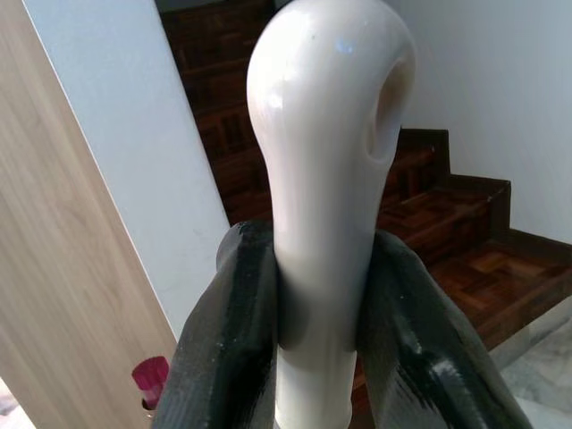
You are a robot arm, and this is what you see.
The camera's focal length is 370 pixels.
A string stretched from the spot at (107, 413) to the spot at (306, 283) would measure 48.4 inches.
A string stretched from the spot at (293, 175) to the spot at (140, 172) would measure 20.1 inches.
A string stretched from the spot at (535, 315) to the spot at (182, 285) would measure 38.3 inches.
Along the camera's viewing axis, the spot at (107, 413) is 40.7 inches out.
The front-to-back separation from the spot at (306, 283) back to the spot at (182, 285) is 20.4 inches.
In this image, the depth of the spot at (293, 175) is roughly 2.5 inches.
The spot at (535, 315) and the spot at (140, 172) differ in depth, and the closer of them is the spot at (140, 172).
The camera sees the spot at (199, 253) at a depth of 23.1 inches.
